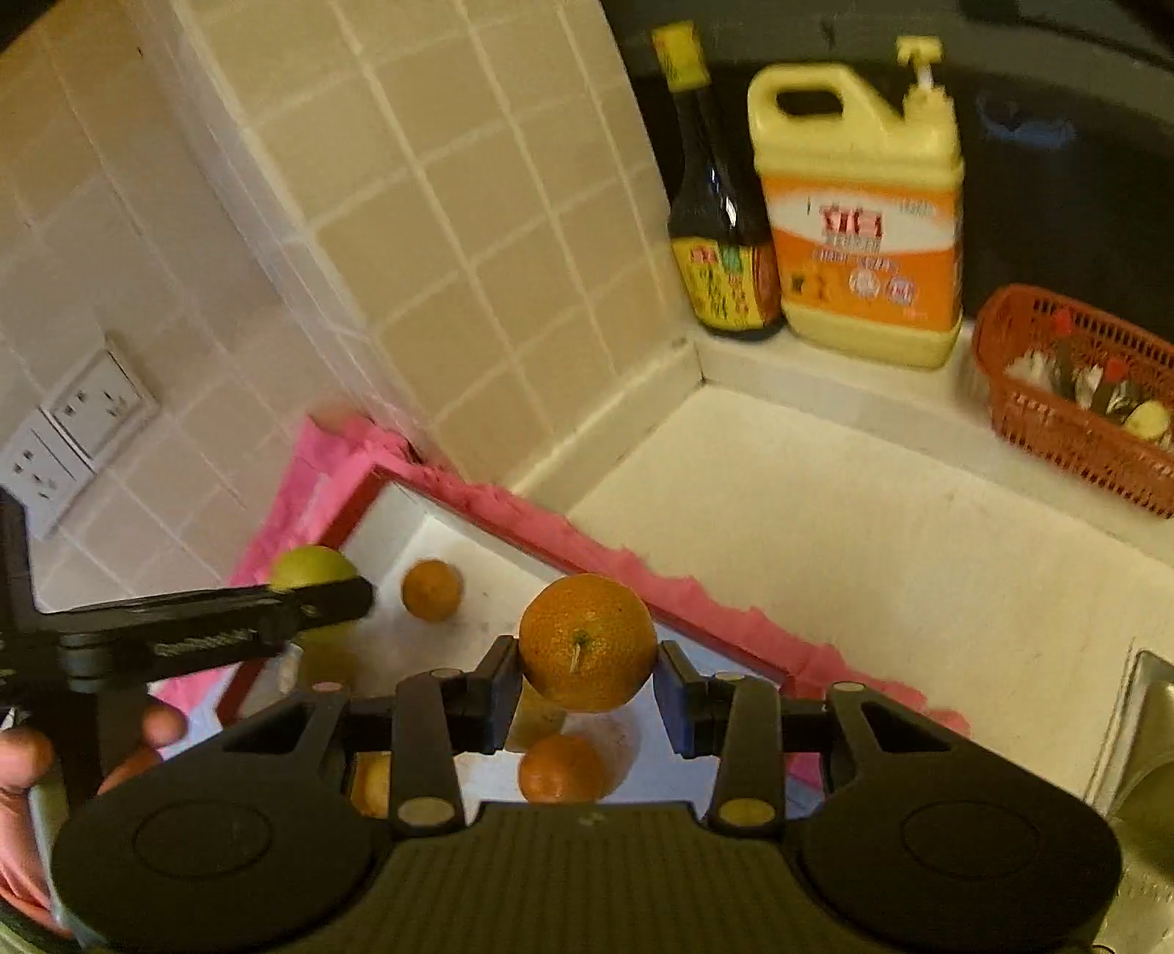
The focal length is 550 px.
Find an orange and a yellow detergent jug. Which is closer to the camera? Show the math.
Orange: at (588, 643), depth: about 12.1 cm
Yellow detergent jug: at (863, 213), depth: about 28.3 cm
Comparison: 12.1 < 28.3
Closer: orange
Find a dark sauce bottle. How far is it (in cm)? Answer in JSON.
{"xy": [723, 221], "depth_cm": 36.0}
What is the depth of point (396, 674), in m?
0.337
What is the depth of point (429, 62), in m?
0.228
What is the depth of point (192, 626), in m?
0.138
